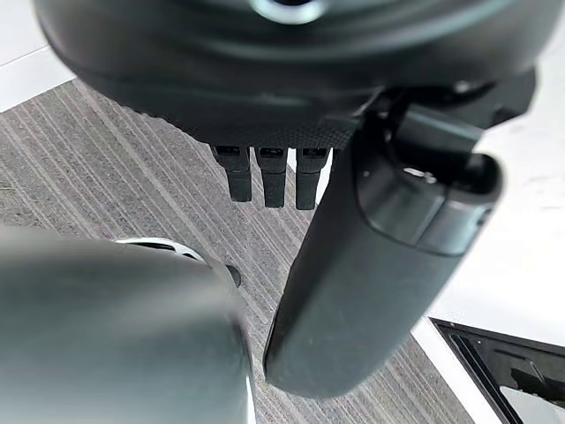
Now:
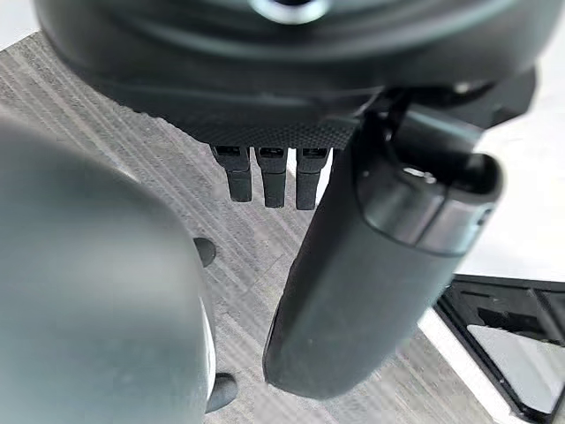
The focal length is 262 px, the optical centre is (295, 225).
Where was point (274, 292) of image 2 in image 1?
hidden
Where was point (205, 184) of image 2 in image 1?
[237, 213]
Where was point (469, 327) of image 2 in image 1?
[501, 388]
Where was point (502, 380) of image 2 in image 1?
out of view
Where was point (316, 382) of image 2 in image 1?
on the gripper
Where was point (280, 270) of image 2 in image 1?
hidden
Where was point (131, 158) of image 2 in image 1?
[171, 185]
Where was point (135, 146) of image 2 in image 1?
[177, 174]
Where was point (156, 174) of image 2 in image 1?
[193, 201]
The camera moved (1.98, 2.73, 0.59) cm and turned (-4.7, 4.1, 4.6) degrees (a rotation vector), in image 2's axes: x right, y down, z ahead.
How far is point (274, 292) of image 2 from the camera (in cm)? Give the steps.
Same point in image 1: hidden, so can't triangulate
Depth ~ 62.0 cm
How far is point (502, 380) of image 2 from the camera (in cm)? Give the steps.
Same point in image 1: out of view, so can't triangulate
Depth ~ 62.5 cm
